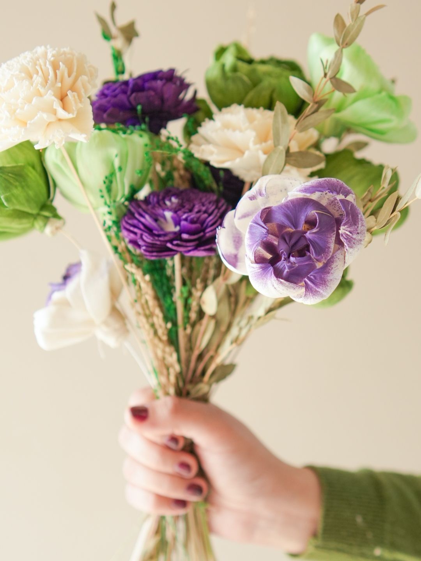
What's the distance to the white carnation at pixel <244, 141> from the camera position, in centimeters? -> Around 48.4 cm
I want to know how far the green flower at pixel <367, 98> is from the camera. (Unit: centimeters) -> Around 49.4 cm
Which has the lower depth value, pixel <265, 259> or pixel <151, 322>? -> Pixel <265, 259>
